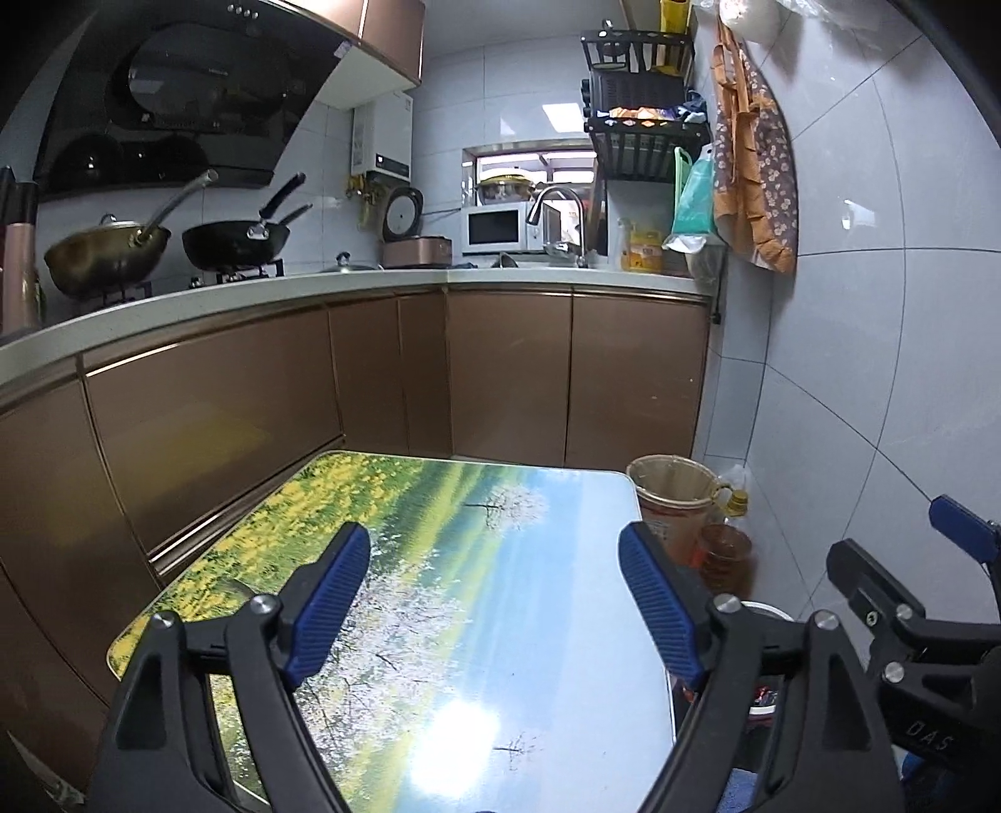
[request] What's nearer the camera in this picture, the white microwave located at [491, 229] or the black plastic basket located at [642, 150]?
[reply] The black plastic basket.
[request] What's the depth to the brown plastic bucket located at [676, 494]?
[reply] 105.9 centimeters.
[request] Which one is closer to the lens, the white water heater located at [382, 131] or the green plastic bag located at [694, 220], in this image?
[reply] The green plastic bag.
